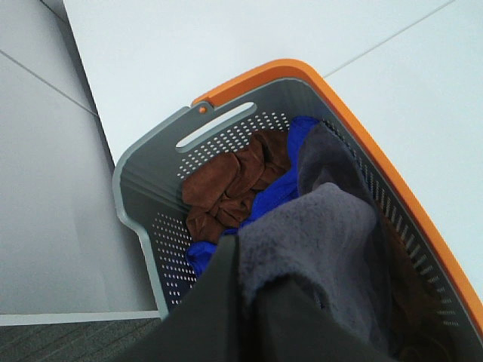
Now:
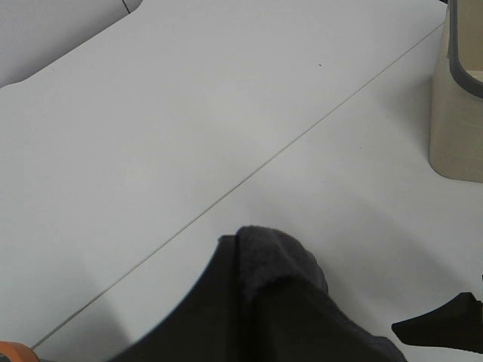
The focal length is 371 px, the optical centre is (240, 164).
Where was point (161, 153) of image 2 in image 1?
out of view
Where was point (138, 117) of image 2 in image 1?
out of view
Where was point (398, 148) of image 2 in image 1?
out of view
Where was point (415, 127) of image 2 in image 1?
out of view
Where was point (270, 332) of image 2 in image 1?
on the gripper
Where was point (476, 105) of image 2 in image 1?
out of view
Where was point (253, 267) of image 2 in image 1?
on the gripper
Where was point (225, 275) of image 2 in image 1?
on the gripper
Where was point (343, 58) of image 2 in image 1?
out of view
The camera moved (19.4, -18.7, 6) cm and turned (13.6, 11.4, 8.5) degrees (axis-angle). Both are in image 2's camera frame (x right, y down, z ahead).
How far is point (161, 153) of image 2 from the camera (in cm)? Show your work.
Match in image 1: out of view, so can't triangulate
Estimated depth ≈ 68.2 cm
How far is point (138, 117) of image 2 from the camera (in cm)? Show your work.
Match in image 1: out of view, so can't triangulate
Estimated depth ≈ 74.0 cm
